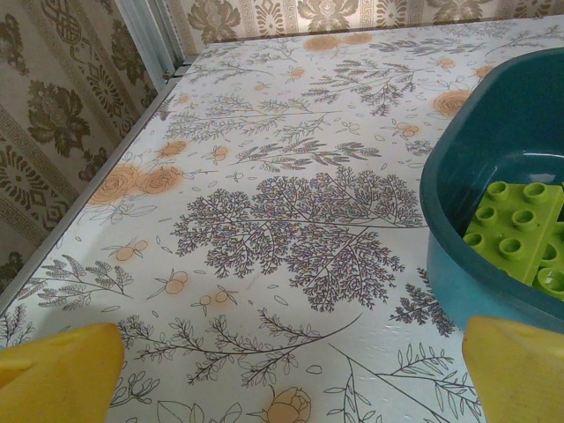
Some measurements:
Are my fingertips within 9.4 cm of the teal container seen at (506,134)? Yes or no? No
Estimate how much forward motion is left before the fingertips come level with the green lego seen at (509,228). 6.9 cm
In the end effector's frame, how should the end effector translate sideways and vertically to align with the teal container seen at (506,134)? 12.7 cm to the right / 2.6 cm up
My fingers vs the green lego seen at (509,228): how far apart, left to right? 10.2 cm to the right
